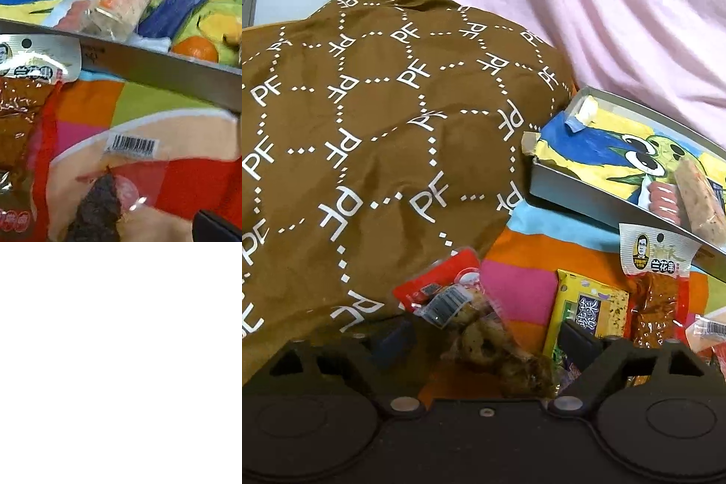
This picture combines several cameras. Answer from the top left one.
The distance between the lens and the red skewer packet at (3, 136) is 20 cm.
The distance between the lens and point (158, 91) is 23 cm.
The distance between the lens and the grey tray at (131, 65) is 23 cm.
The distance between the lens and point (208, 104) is 23 cm.
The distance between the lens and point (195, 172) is 20 cm.
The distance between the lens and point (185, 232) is 18 cm.
